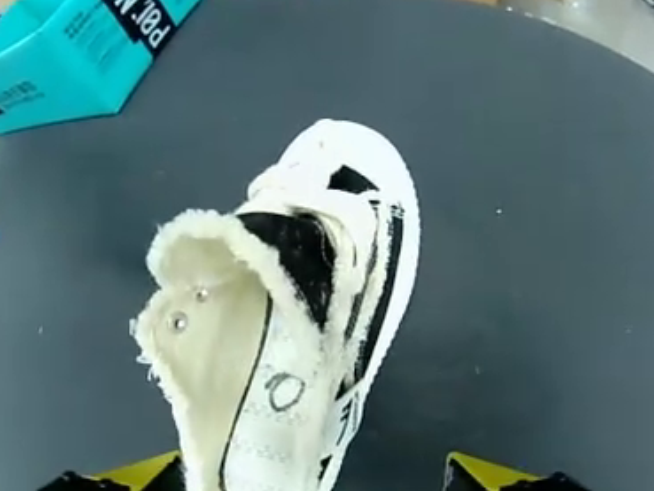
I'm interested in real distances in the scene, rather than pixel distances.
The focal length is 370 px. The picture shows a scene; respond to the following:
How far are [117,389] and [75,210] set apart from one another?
0.622 feet

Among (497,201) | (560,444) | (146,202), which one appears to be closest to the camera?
(560,444)

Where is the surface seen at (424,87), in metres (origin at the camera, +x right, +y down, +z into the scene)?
(0.081, -0.136, 0.288)

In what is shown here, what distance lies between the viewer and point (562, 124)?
259 mm

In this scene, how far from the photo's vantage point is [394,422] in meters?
0.201

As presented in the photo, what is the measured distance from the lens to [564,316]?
20.6cm

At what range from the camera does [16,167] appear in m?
0.375

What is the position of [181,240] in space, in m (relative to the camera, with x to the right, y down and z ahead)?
(-0.045, -0.003, 0.111)

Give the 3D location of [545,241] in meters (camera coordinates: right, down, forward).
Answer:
(0.149, -0.009, 0.226)

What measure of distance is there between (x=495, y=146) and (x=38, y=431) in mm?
463

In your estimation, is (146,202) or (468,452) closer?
(468,452)

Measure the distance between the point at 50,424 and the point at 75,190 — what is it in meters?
0.233

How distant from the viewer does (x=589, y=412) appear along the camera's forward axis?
0.592 ft

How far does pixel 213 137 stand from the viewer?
0.304m

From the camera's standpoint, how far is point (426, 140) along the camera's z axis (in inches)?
10.54

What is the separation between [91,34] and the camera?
27.2cm

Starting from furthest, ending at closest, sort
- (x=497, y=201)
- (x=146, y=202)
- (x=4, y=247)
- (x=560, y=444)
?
1. (x=4, y=247)
2. (x=146, y=202)
3. (x=497, y=201)
4. (x=560, y=444)

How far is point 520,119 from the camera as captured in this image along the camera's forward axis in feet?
0.869

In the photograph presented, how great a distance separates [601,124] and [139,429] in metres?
0.458

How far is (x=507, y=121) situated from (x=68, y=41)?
1.284ft

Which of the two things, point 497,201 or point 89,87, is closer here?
point 497,201

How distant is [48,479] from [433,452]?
1.088 feet

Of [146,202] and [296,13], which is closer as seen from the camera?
[146,202]
